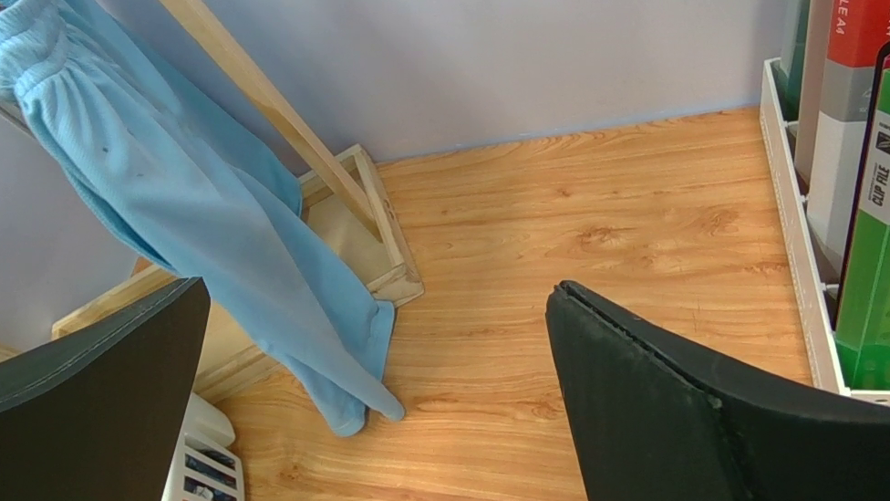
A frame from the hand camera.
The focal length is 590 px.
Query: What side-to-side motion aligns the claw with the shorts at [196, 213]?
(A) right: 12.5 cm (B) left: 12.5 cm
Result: B
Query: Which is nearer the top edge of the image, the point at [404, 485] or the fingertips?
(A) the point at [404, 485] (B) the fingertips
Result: B
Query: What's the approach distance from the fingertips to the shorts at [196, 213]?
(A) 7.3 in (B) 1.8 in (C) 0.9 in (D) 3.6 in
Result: A
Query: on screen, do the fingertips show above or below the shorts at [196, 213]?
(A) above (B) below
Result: B
